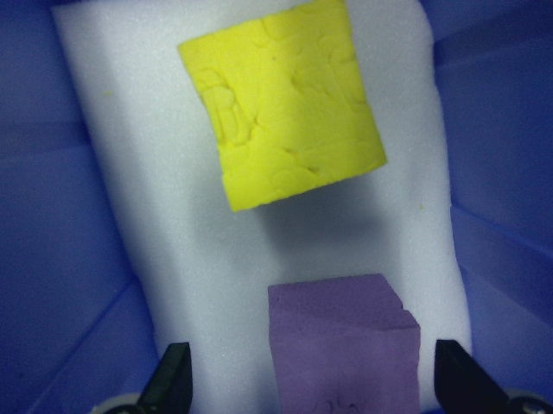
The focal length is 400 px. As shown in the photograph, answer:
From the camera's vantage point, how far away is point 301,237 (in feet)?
0.711

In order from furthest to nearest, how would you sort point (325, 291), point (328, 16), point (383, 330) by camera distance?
1. point (325, 291)
2. point (383, 330)
3. point (328, 16)

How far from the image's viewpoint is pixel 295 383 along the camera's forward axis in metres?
0.165

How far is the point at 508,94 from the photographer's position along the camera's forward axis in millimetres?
149

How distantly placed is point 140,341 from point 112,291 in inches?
1.23

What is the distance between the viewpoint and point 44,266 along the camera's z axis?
14.6 centimetres

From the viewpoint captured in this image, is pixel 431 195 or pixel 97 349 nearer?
pixel 97 349

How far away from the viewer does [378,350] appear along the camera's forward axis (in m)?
0.161

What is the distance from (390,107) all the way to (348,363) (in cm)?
12.6

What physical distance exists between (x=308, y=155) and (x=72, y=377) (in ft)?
0.389

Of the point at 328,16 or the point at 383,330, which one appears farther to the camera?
the point at 383,330

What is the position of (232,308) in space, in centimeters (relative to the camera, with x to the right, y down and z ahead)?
(-2.6, 5.6, 22.1)

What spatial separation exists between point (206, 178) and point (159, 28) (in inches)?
2.96

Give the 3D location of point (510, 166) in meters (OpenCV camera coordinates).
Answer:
(0.091, -0.016, 0.157)

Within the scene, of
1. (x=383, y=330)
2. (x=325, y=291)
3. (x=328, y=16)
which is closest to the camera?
(x=328, y=16)

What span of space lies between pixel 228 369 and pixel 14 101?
0.169 meters

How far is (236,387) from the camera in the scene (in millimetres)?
230

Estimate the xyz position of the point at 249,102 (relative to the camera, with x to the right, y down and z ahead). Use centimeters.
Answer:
(-1.1, -3.8, 14.4)

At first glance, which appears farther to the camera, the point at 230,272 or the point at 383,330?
the point at 230,272

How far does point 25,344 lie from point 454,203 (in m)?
0.198

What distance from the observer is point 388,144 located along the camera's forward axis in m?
0.209

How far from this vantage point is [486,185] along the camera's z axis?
17.6cm

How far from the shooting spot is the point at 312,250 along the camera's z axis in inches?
8.59
